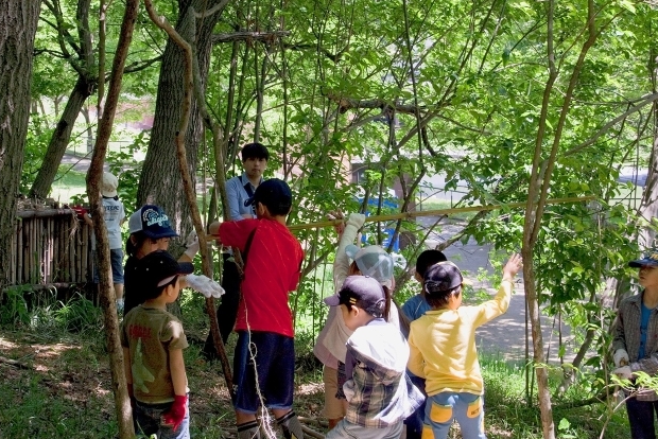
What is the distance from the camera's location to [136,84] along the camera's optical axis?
12.1 m

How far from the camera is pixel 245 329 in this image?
4523 millimetres

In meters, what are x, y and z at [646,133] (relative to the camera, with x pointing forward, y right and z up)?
(8.43, 3.34, 0.91)

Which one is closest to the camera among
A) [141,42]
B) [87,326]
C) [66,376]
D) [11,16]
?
[11,16]

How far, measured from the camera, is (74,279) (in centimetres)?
796

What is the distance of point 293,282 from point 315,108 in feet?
11.9

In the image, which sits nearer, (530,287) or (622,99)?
(530,287)

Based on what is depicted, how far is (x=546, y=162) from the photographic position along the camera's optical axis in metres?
5.00

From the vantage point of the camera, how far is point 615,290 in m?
7.28

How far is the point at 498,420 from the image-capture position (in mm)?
6326

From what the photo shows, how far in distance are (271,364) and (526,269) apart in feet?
5.07

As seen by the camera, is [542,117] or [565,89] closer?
[542,117]

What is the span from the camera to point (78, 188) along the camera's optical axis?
2429 centimetres

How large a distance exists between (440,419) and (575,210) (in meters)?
2.21

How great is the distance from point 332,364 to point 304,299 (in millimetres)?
3107

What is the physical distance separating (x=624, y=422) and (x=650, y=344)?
3.58 ft

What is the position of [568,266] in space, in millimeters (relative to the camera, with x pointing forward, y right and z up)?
(5787, 1726, -341)

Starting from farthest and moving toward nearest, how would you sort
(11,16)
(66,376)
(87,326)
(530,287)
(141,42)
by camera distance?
(141,42) > (87,326) > (66,376) > (530,287) > (11,16)

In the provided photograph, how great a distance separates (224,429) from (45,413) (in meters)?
1.14

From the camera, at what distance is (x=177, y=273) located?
12.4 feet

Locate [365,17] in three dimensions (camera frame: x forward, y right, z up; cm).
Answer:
(757, 35, 191)

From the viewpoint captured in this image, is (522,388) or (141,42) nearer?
(522,388)

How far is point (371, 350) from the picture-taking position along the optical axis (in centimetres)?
363
